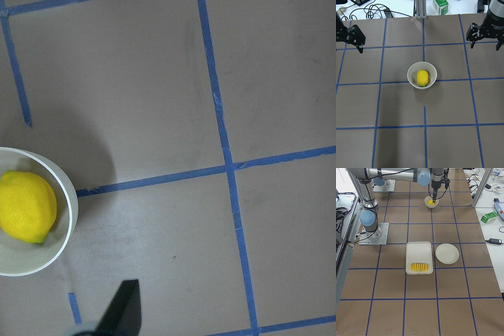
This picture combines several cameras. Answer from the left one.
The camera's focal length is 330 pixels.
The bowl at pixel 29,264: left or right of the hand? left
Along the line the hand is pointing, how far ahead of the fingertips does the bowl at pixel 29,264 lie? 21.9 cm
What is the Euclidean distance from the gripper fingertips to the lemon at pixel 24,206? 31.7 cm
